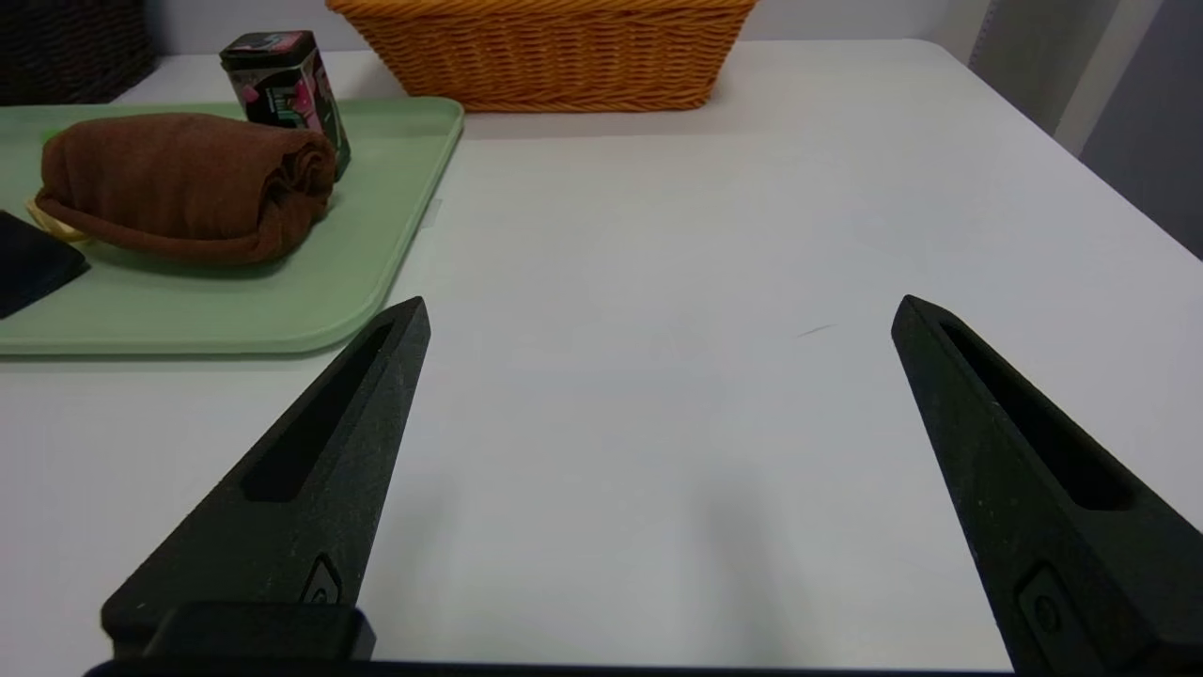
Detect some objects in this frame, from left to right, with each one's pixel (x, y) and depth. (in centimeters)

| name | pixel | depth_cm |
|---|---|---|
| brown cloth | [203, 188] | 27.9 |
| green tray | [318, 296] | 29.1 |
| orange wicker basket | [520, 55] | 41.6 |

